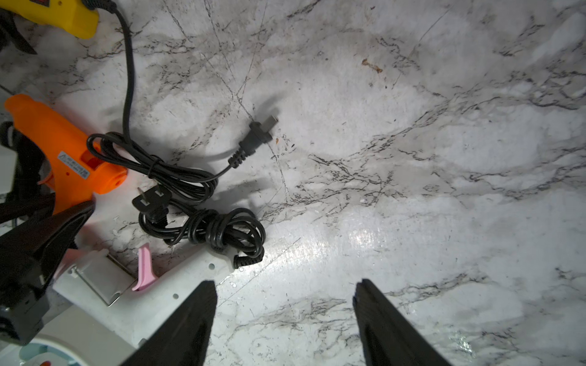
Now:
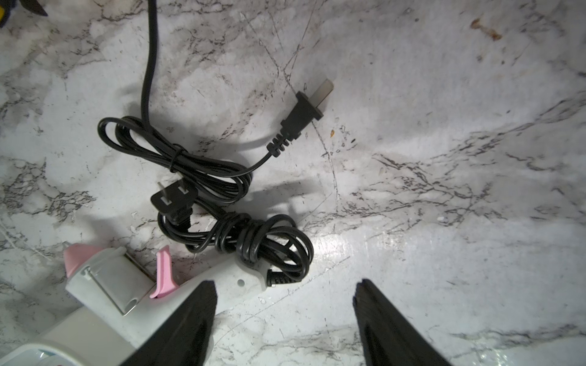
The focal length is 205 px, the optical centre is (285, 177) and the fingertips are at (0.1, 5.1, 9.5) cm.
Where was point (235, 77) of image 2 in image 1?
[199, 100]
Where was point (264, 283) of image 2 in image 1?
[231, 265]
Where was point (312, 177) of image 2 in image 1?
[265, 176]
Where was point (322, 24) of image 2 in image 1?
[262, 61]
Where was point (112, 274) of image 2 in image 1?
[97, 272]
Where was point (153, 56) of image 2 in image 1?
[131, 85]
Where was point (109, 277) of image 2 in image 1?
[94, 274]
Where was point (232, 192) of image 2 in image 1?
[200, 194]
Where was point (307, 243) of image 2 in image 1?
[260, 227]
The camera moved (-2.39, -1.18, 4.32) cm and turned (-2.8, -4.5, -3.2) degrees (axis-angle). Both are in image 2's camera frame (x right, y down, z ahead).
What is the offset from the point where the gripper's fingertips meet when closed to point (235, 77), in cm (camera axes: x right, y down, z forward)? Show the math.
Match in image 1: (199, 100)
Lens distortion: small
With the camera's turn undone = (199, 100) rotated by (2.8, 4.5, 3.2) degrees = (220, 87)
Parallax in x = 220 - 235 = -15 px
Pixels from centre = 220 - 285 = -65 px
Depth = (focal length × move right - pixels from centre × move ahead) / parallax = (205 × (-2.39) - (-65) × 4.32) / (-15) = (-489.95 - (-280.8)) / (-15) = -209.15 / (-15) = 13.9 cm
Right of the camera ≈ -3.4 cm
Down from the camera ≈ -6.3 cm
Offset = (right, down, depth) - fingertips = (-3.4, -6.3, 13.9) - (0.1, 5.1, 9.5) = (-3.5, -11.4, 4.4) cm
Between the fingers? no
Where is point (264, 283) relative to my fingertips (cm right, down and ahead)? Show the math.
Match in image 1: (231, 265)
Lens distortion: small
With the camera's turn undone = (231, 265) rotated by (2.8, 4.5, 3.2) degrees = (244, 249)
Parallax in y = 249 - 283 = -34 px
Pixels from centre = 249 - 177 = 72 px
Depth = (focal length × move down - pixels from centre × move ahead) / parallax = (205 × (-1.18) - 72 × 4.32) / (-34) = (-241.9 - 311.04) / (-34) = -552.94 / (-34) = 16.3 cm
Right of the camera ≈ -1.7 cm
Down from the camera ≈ 7.9 cm
Offset = (right, down, depth) - fingertips = (-1.7, 7.9, 16.3) - (0.1, 5.1, 9.5) = (-1.8, 2.8, 6.8) cm
Between the fingers? no
